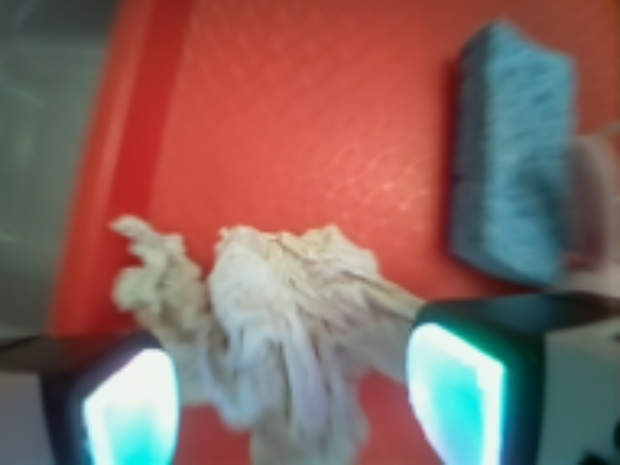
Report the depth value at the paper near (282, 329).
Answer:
0.096 m
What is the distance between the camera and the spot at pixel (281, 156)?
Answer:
0.110 m
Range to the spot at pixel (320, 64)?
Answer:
0.110 m
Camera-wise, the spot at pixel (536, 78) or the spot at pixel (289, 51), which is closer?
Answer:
The spot at pixel (536, 78)
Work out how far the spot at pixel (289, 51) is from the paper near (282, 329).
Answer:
0.095 m
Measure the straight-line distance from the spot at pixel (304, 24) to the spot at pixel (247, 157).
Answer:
0.052 m
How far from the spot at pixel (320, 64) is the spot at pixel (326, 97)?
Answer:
0.012 m
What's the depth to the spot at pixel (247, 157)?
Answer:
0.110 m
